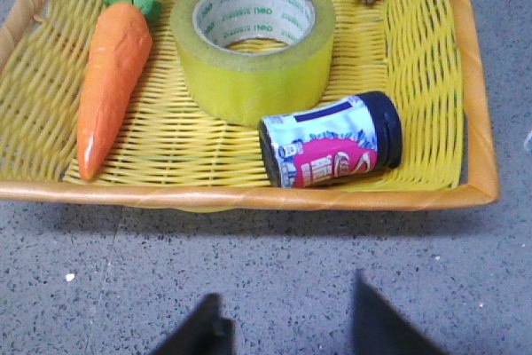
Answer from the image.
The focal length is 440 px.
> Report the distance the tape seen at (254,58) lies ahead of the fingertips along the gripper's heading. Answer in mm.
188mm
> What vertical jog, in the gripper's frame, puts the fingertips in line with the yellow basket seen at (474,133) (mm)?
up 23mm
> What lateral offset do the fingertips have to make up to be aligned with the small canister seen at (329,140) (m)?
right 0.02m
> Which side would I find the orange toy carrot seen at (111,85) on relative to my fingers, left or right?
left
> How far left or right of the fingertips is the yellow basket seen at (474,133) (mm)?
right 99mm
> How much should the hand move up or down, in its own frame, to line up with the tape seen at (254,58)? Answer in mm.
up 59mm
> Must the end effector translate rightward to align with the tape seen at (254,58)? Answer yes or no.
no
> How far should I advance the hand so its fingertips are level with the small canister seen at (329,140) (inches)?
6in
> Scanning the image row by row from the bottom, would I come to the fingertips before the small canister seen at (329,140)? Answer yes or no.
yes
